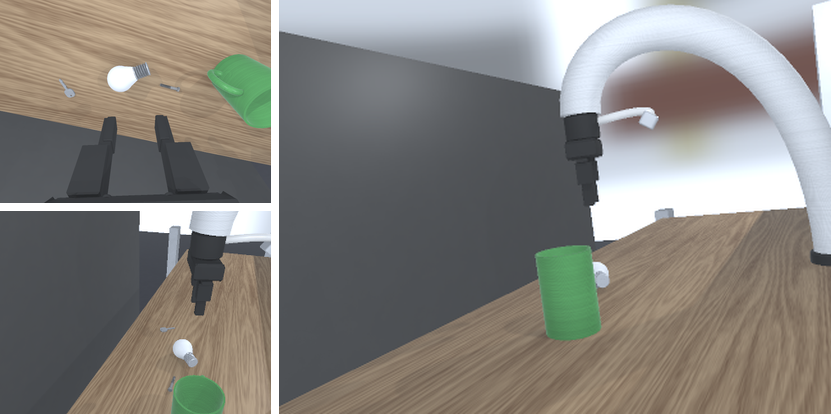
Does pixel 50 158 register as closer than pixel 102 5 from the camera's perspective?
No

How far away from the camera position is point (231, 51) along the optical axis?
0.904 feet

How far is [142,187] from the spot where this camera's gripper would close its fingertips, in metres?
0.59

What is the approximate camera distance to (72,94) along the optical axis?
1.084 feet

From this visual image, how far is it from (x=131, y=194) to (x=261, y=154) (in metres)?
0.47

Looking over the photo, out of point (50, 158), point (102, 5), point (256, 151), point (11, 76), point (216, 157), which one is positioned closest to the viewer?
point (102, 5)

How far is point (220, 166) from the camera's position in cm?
85.4

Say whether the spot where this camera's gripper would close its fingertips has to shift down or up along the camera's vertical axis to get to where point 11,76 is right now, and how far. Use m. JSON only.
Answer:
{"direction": "up", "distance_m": 0.074}

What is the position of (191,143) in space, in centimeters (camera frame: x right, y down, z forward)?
(15.9, 11.8, 42.2)

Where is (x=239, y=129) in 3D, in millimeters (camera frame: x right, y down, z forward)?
(271, 72, 389)

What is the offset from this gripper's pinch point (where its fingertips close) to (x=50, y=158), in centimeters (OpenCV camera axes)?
(-35.6, 21.8, 46.4)

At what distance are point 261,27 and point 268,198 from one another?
0.94 metres

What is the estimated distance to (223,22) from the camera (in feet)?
0.82

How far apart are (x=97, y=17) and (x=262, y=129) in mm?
472

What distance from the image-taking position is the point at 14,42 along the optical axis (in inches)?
10.66

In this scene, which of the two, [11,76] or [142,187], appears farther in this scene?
[142,187]

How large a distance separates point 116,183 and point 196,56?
22.68 inches

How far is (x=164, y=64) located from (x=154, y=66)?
2.0 cm

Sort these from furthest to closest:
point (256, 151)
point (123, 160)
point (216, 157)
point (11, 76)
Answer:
point (216, 157) > point (123, 160) > point (256, 151) > point (11, 76)

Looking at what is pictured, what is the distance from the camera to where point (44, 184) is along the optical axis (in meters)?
0.55

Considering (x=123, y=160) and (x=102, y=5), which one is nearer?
(x=102, y=5)

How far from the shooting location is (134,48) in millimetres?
274

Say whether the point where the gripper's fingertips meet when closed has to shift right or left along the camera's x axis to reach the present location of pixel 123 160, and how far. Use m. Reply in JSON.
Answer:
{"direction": "left", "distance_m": 0.060}

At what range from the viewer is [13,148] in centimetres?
61.8

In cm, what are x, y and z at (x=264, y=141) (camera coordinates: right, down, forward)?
(35.8, 11.1, 41.5)

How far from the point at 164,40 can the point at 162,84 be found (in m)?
0.09

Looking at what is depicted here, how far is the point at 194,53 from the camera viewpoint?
279 millimetres
